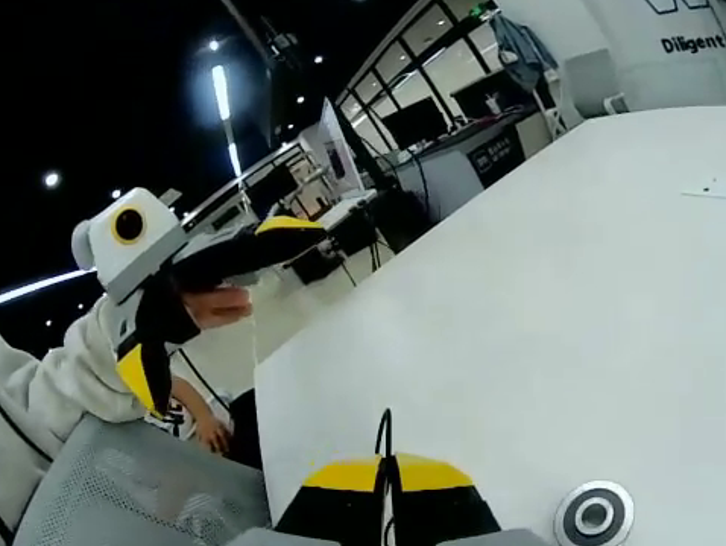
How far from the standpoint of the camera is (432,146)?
2.392 m

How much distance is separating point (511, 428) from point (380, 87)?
214.45 inches

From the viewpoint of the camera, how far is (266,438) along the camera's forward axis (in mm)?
334

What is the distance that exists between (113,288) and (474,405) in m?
0.282

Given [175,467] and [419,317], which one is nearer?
[175,467]

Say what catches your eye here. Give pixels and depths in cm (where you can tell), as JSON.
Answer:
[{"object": "wheel", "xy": [593, 517], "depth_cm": 8.4}, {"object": "held ring", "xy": [385, 440]}]

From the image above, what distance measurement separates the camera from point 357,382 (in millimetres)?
332

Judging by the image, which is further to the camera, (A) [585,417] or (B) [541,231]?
(B) [541,231]

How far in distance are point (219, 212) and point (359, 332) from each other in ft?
18.900

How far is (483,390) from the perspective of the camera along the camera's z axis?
223 mm

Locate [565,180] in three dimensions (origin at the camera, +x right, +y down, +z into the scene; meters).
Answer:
(0.353, -0.173, 0.471)

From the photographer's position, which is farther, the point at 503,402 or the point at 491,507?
the point at 503,402

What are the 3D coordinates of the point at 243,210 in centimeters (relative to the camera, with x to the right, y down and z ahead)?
(-216.8, -116.3, 551.6)

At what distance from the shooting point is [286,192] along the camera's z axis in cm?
383.5

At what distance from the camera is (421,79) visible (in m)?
3.899

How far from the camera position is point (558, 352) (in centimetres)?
20.7

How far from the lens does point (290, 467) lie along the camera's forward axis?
0.265 meters

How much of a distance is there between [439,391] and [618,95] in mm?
2223
